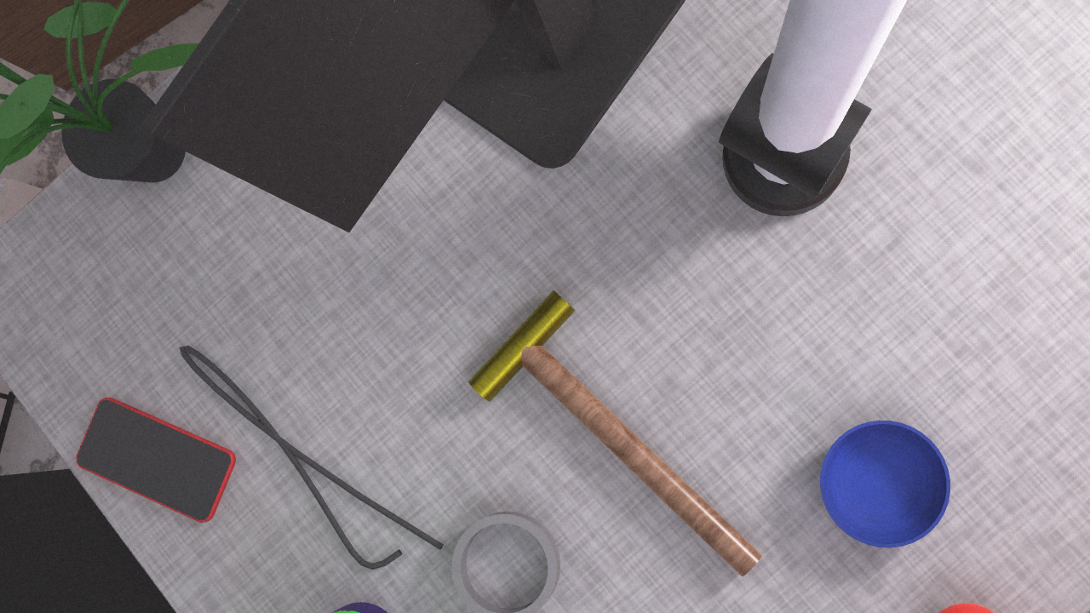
The point at (x=718, y=108) lies at roughly 0.953 m from the camera.
From where the picture was taken, the phone at (x=156, y=460) is about 0.988 m away.
In this image, the depth of the hammer at (x=606, y=426) is roughly 0.915 m.
In this image, the depth of the point at (x=11, y=83) is roughly 1.852 m.
